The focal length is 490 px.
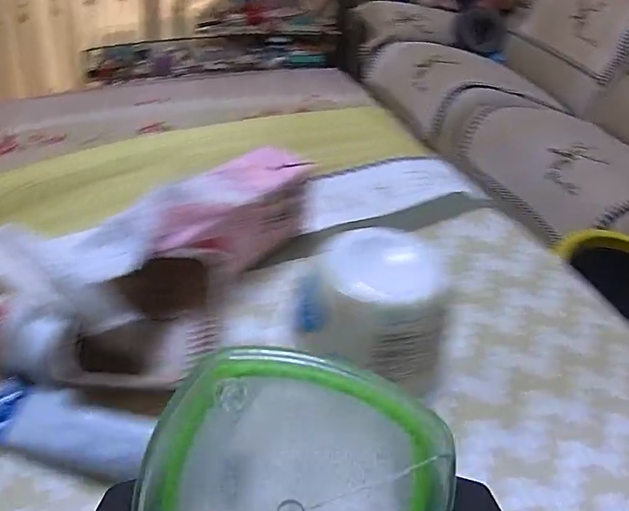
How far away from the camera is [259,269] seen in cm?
30.1

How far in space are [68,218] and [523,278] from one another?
0.321 meters

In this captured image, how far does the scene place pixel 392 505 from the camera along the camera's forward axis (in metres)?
0.075

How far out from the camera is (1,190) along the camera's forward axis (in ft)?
1.036

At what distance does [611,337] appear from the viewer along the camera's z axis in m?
0.286

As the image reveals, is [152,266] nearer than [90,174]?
Yes

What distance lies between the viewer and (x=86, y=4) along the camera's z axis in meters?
2.323

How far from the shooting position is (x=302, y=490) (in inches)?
2.94

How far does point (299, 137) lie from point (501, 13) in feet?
7.347

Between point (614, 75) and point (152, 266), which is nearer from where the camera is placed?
point (152, 266)

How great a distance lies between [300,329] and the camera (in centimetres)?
25.1

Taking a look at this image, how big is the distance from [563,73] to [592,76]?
147mm

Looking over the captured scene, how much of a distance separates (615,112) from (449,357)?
1757mm

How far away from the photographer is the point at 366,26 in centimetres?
215.1

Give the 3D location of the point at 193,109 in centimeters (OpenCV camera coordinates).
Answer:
(-49.7, -62.1, 196.0)

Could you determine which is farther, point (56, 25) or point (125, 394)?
point (56, 25)

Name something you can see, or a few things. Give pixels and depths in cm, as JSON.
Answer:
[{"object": "pink milk carton", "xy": [248, 210], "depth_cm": 27.0}, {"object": "white upturned bowl", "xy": [380, 306], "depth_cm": 21.3}, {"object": "bin", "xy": [615, 238], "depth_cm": 48.8}, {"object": "brown tray", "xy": [136, 346], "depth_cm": 21.0}, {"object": "cloth", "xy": [8, 306], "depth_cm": 20.0}]

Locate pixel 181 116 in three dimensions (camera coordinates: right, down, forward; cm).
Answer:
(-52.8, -57.2, 189.0)
